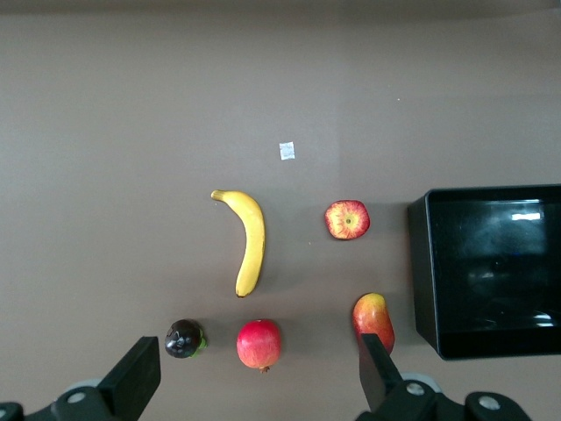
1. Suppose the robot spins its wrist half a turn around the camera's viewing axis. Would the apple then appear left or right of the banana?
left
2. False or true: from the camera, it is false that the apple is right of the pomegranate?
false
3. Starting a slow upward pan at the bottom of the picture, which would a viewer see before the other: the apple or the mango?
the mango
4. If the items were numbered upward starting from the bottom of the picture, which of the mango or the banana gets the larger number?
the banana
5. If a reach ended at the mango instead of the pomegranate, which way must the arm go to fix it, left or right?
left
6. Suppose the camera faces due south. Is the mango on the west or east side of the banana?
west
